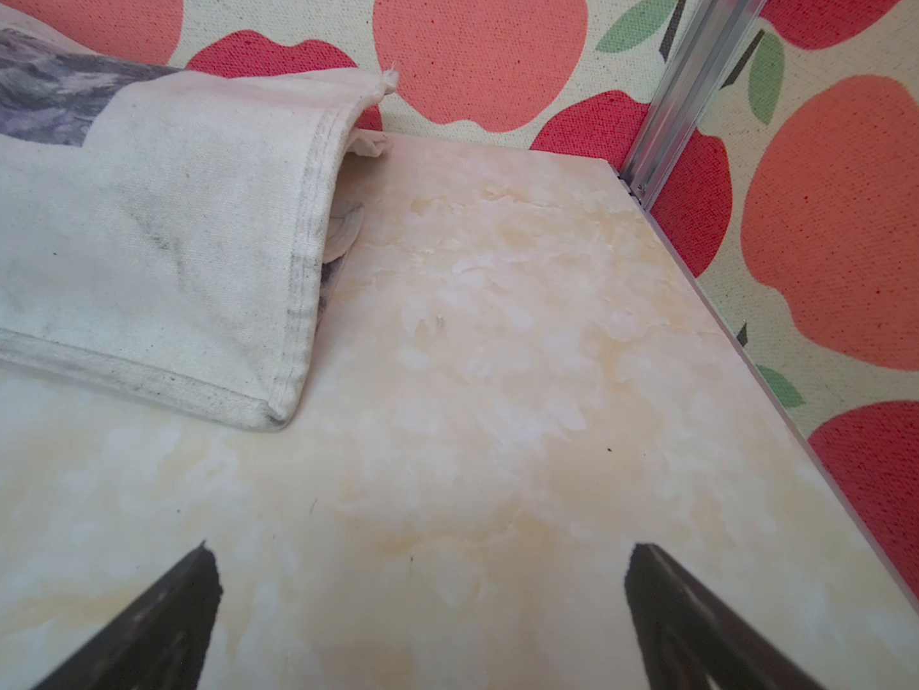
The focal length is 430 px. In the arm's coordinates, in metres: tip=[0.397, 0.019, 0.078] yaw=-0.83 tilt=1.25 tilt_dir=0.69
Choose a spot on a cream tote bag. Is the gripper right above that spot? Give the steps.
Cream tote bag: pixel (68, 224)
Going straight down, the gripper lands at: (387, 642)
Offset right in the picture ≈ -0.137 m
Offset up in the picture ≈ 0.114 m
Picture right, in the arm's axes = (cos(yaw), sin(yaw)) = (cos(-0.83), sin(-0.83)) = (0.675, -0.738)
Picture up, in the arm's axes = (-sin(yaw), cos(yaw)) = (0.738, 0.675)
Move = offset right × picture right + offset up × picture up = -0.137 × (0.675, -0.738) + 0.114 × (0.738, 0.675) = (-0.008, 0.178) m
New position = tip + move = (0.397, 0.019) + (-0.008, 0.178) = (0.389, 0.197) m
Distance to move = √((-0.008)² + 0.178²) = 0.178 m
Lined up (within 0.02 m)? 0.178 ≥ 0.02, so no
